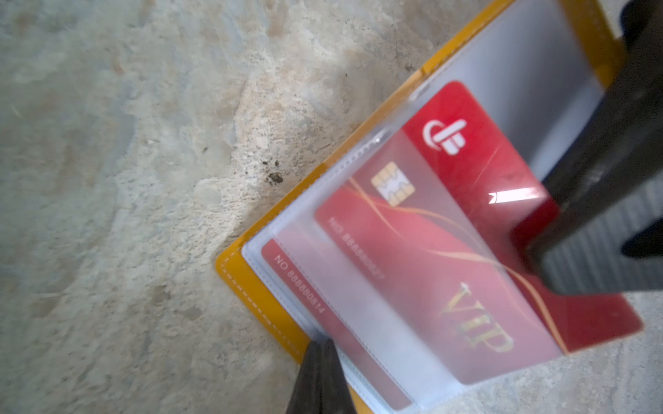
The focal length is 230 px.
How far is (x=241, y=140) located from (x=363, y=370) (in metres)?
0.100

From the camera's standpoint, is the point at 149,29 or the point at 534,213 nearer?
the point at 534,213

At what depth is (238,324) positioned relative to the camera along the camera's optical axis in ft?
0.307

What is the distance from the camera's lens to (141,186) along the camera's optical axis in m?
0.088

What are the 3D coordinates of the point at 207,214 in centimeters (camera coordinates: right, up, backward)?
(-4.5, 0.3, -9.3)

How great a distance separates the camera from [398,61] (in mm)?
119

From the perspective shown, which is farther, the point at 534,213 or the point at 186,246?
the point at 186,246

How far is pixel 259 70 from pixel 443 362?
0.130m

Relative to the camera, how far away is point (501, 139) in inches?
2.40

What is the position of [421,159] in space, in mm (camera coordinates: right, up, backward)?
(29, 16, -65)

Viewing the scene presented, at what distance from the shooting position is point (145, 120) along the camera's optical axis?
0.090 metres

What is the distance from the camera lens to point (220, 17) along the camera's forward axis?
9.8 centimetres

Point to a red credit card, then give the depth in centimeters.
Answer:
(477, 179), 6.4 centimeters

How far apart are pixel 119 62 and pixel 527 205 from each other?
0.476 feet

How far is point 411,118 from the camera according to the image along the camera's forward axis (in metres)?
0.063

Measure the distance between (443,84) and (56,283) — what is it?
13.9 cm

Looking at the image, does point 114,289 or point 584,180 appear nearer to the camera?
point 584,180

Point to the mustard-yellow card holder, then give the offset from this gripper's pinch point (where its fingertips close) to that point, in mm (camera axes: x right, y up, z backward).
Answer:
(251, 283), offset (-25, 28, 5)

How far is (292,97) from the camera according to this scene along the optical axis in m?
0.104
